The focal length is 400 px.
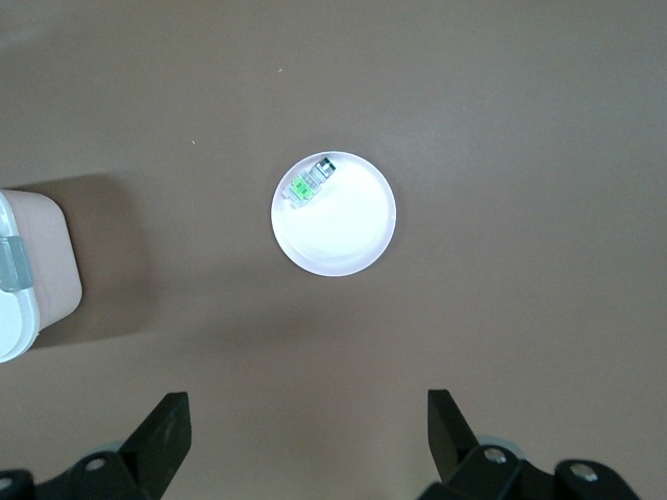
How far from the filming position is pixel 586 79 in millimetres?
578

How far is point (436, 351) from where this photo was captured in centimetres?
63.7

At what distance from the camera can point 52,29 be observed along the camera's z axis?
23.15 inches

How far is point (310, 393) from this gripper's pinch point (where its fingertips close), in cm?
51.7

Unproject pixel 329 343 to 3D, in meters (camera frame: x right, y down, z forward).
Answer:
(-0.010, 0.145, 0.640)

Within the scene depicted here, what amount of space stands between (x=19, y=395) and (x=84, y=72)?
1.750 feet

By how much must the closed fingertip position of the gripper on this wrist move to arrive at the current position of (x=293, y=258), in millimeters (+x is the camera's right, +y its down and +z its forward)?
(-53, -49, 444)

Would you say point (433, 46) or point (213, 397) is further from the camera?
point (213, 397)

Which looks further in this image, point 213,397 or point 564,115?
point 213,397

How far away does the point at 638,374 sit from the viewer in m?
0.634

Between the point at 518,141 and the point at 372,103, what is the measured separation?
0.729 feet

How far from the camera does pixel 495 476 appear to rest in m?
0.096

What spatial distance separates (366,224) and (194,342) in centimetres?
33.2

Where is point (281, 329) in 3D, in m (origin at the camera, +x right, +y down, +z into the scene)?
(-0.086, 0.124, 0.639)

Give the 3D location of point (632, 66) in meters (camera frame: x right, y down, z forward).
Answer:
(0.425, -0.267, 0.574)

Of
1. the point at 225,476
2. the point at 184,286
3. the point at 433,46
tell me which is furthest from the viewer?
the point at 225,476

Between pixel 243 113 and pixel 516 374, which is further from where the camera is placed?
pixel 516 374

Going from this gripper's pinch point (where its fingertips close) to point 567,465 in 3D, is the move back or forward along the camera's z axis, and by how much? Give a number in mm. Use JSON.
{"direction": "back", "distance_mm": 64}

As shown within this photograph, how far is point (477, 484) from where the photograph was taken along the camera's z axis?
9.3 cm

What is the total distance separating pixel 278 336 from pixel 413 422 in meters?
0.259

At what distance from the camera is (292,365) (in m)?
0.646

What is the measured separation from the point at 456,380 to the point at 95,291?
59.5 cm

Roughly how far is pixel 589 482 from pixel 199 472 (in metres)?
0.725

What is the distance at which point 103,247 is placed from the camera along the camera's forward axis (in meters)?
0.628

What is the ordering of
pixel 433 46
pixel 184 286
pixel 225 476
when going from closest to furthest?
pixel 433 46
pixel 184 286
pixel 225 476

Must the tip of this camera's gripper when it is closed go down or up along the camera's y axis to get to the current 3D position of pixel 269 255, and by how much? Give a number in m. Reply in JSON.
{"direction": "up", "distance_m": 0.053}

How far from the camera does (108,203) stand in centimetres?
61.9
